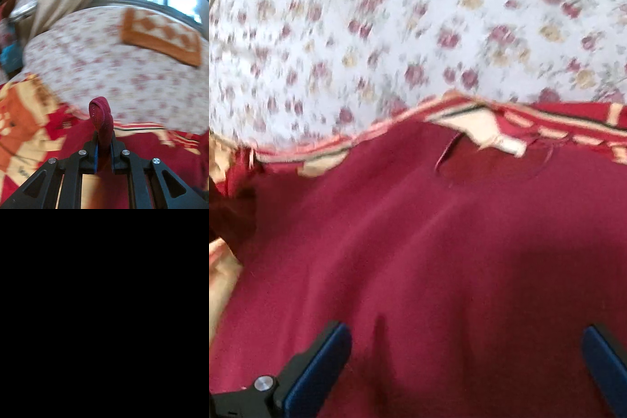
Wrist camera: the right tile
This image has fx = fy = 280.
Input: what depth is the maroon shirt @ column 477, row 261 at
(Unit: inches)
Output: 6 in.
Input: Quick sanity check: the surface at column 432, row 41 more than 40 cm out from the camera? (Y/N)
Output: N.
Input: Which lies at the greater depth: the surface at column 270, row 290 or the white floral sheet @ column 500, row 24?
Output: The white floral sheet @ column 500, row 24.
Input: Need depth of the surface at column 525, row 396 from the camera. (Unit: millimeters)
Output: 92 mm.
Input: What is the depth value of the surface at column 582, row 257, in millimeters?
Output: 138 mm.
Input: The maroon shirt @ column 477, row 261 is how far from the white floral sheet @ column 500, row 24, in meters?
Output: 0.27 m.
